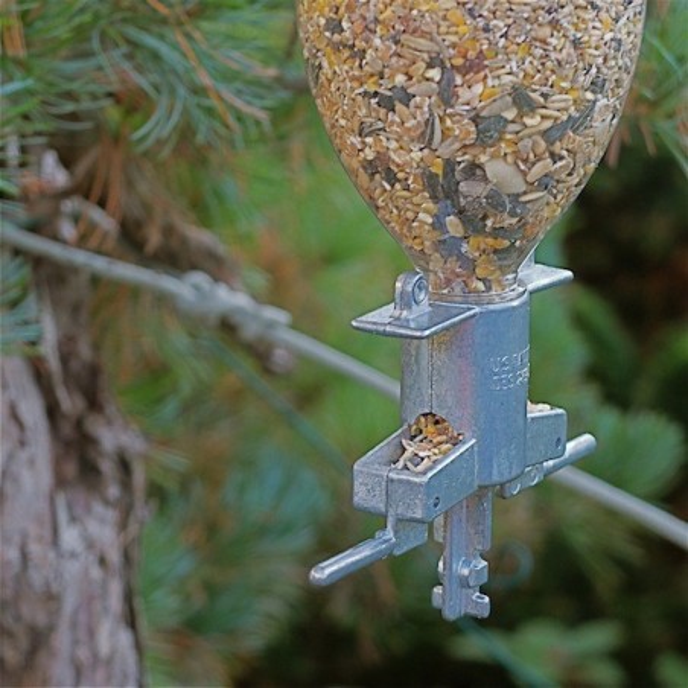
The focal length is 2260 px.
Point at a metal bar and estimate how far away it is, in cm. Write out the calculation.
Location: (353, 559)
Endpoints: (311, 580), (394, 538)
Size in pixels = √((394 − 311)² + (580 − 538)²) = 93 px
Physical size ≈ 2.5 cm
Distance = focal length × physical size / size in pixels = 2260 × 2.5 / 93 = 60.8 cm
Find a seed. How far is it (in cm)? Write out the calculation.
Location: (506, 175)
Endpoints: (486, 163), (524, 191)
Size in pixels = √((524 − 486)² + (191 − 163)²) = 47 px
Physical size ≈ 1.3 cm
Distance = focal length × physical size / size in pixels = 2260 × 1.3 / 47 = 62.5 cm
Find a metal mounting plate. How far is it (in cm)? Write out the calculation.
Location: (416, 323)
Endpoints: (353, 326), (477, 314)
Size in pixels = √((477 − 353)² + (326 − 314)²) = 125 px
Physical size ≈ 3.3 cm
Distance = focal length × physical size / size in pixels = 2260 × 3.3 / 125 = 59.7 cm
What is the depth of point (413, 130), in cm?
60.6
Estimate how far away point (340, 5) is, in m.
0.601
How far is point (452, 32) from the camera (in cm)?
58.8
